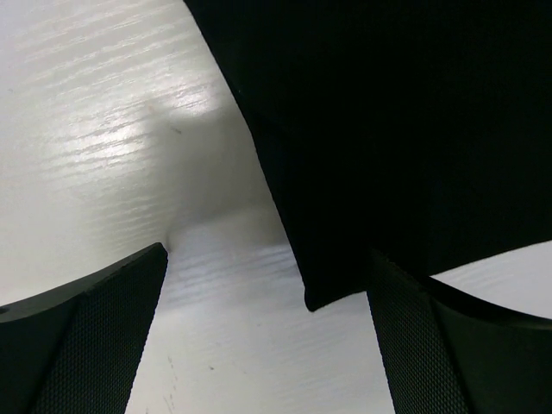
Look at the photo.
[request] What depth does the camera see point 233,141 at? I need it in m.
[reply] ~0.140 m
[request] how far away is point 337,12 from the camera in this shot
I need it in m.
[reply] ~0.121 m
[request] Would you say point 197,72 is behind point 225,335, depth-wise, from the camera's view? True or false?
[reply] False
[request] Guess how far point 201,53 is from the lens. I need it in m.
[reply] ~0.127 m
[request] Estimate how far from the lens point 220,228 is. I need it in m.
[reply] ~0.153 m
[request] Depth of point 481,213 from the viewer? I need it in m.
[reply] ~0.151 m
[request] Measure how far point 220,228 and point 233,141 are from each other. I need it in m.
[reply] ~0.040 m
